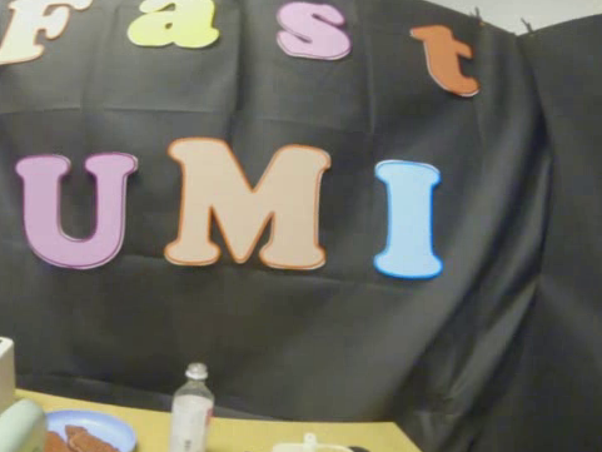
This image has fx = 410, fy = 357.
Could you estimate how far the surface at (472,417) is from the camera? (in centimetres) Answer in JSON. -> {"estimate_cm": 86.8}
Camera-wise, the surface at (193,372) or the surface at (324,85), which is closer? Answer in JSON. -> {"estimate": "surface at (193,372)"}
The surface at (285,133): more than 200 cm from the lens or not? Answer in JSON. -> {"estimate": false}
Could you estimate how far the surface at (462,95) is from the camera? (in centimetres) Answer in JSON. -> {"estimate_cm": 102.9}
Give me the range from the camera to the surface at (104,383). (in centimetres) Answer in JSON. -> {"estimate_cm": 82.2}
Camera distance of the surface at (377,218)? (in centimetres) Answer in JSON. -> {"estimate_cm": 94.9}
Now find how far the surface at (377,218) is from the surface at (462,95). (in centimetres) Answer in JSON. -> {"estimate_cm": 50.3}
